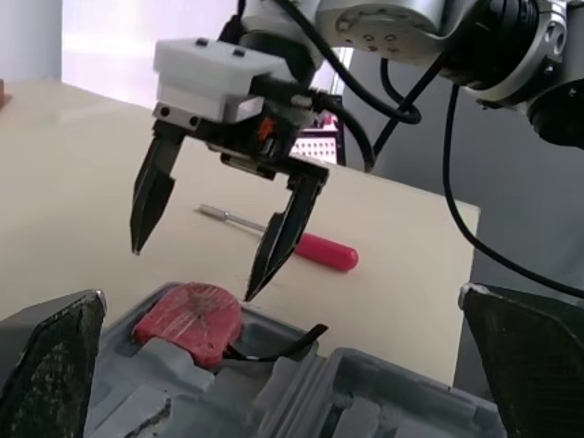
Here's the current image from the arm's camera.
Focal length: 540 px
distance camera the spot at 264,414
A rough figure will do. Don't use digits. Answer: Eleven inches.
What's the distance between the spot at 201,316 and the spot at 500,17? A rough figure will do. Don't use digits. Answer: Ten inches.
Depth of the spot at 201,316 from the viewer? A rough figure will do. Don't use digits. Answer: Thirteen inches.
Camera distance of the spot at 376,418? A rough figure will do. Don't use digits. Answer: Twelve inches.
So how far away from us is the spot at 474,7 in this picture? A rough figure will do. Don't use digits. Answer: Twelve inches.
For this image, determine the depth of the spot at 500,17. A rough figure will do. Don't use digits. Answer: Twelve inches.
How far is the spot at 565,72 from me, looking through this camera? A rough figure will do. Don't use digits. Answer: Thirteen inches.
